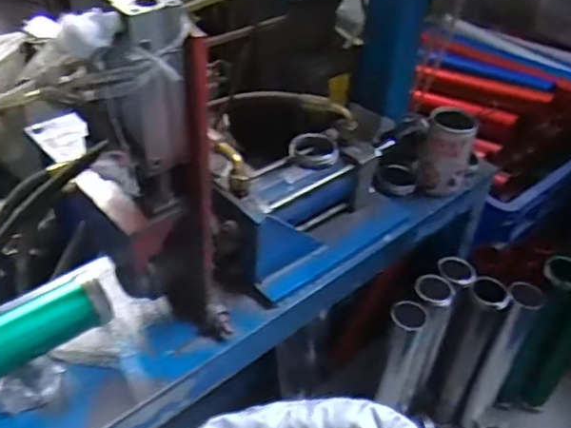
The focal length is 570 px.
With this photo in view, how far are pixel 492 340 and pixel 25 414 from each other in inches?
27.26

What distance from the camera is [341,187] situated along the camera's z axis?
70.9 centimetres

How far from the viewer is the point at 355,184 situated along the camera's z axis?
0.72 m

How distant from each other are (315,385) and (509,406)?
37.3 centimetres

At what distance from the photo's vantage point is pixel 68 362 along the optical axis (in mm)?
554

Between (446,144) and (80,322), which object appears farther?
(446,144)

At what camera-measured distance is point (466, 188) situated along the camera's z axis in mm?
826

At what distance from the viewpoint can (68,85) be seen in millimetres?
479

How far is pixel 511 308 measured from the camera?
84.5 centimetres

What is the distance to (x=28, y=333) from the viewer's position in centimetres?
51.3

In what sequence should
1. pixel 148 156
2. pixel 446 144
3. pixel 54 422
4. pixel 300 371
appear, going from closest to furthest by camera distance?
pixel 148 156 < pixel 54 422 < pixel 446 144 < pixel 300 371

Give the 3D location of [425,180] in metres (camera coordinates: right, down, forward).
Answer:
(0.197, -0.047, 0.792)

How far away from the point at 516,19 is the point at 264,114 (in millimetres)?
830

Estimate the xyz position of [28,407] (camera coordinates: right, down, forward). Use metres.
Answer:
(-0.234, 0.176, 0.516)

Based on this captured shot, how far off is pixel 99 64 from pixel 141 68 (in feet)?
0.10

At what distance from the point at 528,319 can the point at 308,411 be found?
0.43 metres

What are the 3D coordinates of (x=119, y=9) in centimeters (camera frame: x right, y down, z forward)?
(-11.2, -13.7, 37.9)

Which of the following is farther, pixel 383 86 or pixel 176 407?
pixel 383 86

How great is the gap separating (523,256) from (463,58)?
0.41 m

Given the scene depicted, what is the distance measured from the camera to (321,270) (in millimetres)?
672

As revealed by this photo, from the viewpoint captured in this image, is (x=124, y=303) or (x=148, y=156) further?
(x=124, y=303)

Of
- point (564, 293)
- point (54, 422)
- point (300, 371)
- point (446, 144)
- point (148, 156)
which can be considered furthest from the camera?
point (300, 371)

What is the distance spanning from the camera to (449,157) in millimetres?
771
